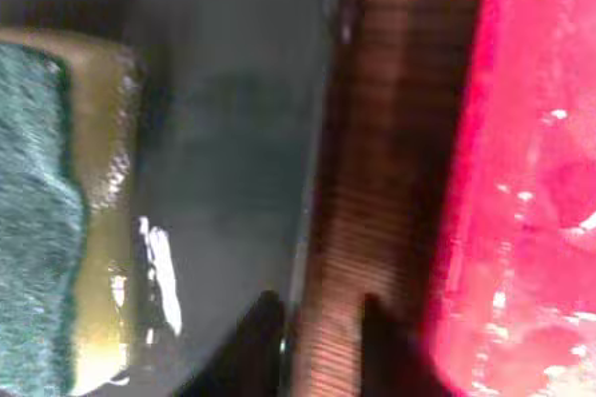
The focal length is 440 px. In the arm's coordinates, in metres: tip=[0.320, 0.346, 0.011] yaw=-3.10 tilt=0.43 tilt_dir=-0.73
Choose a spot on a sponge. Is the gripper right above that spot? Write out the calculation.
Sponge: pixel (20, 94)
Spot straight below the gripper: (341, 277)
Offset right in the image ≈ -0.072 m
Offset up in the image ≈ 0.047 m
Image right, in the arm's axes = (cos(yaw), sin(yaw)) = (cos(-3.10), sin(-3.10)) = (-0.999, -0.042)
Image up, in the arm's axes = (-sin(yaw), cos(yaw)) = (0.042, -0.999)
Move = offset right × image right + offset up × image up = -0.072 × (-0.999, -0.042) + 0.047 × (0.042, -0.999) = (0.074, -0.044) m
Goal = tip + move = (0.320, 0.346) + (0.074, -0.044) = (0.394, 0.302) m
Length of the move = √(0.074² + (-0.044)²) = 0.086 m
Lined up (within 0.02 m)? 0.086 ≥ 0.02, so no
